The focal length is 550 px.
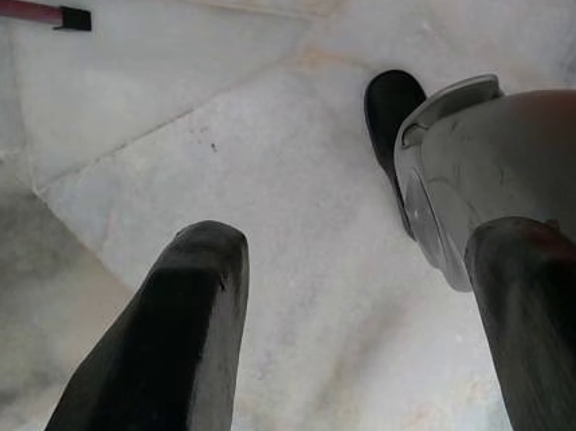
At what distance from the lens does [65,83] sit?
2.019ft

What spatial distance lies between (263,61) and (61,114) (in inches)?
9.27

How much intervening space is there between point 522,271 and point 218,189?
560 millimetres

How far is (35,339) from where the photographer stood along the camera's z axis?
0.679 meters

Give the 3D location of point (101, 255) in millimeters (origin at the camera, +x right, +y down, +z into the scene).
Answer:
(-217, 47, 651)

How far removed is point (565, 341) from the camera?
0.065 meters

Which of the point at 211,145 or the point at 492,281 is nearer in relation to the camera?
the point at 492,281

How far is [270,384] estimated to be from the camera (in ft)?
2.166

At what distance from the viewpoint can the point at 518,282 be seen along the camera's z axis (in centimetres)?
7.7

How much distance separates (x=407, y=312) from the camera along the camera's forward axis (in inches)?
24.67

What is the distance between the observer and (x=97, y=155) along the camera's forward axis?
628 mm

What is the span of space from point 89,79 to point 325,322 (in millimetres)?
382

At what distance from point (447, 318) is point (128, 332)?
0.602 metres

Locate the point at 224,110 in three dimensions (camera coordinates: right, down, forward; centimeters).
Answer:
(-6.9, -11.6, 60.7)

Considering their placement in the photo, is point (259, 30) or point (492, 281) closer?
point (492, 281)

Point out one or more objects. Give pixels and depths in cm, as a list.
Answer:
- marble floor [224, 35]: 59.2 cm

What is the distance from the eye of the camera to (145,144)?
2.038 feet
